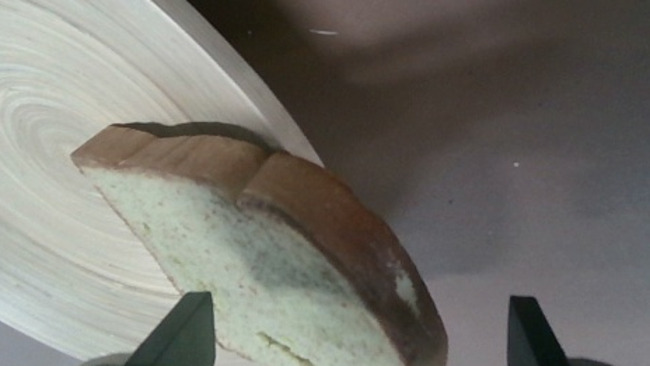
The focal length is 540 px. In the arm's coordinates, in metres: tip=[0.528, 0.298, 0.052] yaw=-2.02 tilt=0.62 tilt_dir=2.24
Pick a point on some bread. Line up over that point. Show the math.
Bread: at (321, 297)
Going straight down, the gripper lands at: (365, 311)
Gap right in the image ≈ -0.010 m
Gap up in the image ≈ 0.014 m
Image right, in the arm's axes = (cos(yaw), sin(yaw)) = (cos(-2.02), sin(-2.02)) = (-0.434, -0.901)
Image up, in the arm's axes = (-sin(yaw), cos(yaw)) = (0.901, -0.434)
Move = gap right * image right + gap up * image up = -0.010 * (-0.434, -0.901) + 0.014 * (0.901, -0.434) = (0.017, 0.003) m
Goal = tip + move = (0.528, 0.298) + (0.017, 0.003) = (0.545, 0.301) m
Distance to move = sqrt(0.017^2 + 0.003^2) = 0.017 m
Lined up before moving (within 0.02 m)? 0.017 < 0.02, so yes
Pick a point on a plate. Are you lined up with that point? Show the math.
Plate: at (72, 42)
Going straight down, the gripper lands at: (365, 311)
Gap right in the image ≈ -0.123 m
Gap up in the image ≈ 0.051 m
Image right, in the arm's axes = (cos(yaw), sin(yaw)) = (cos(-2.02), sin(-2.02)) = (-0.434, -0.901)
Image up, in the arm's axes = (-sin(yaw), cos(yaw)) = (0.901, -0.434)
Move = gap right * image right + gap up * image up = -0.123 * (-0.434, -0.901) + 0.051 * (0.901, -0.434) = (0.099, 0.089) m
Goal = tip + move = (0.528, 0.298) + (0.099, 0.089) = (0.627, 0.387) m
Distance to move = sqrt(0.099^2 + 0.089^2) = 0.133 m
Lined up (within 0.02 m)? 0.133 >= 0.02, so no
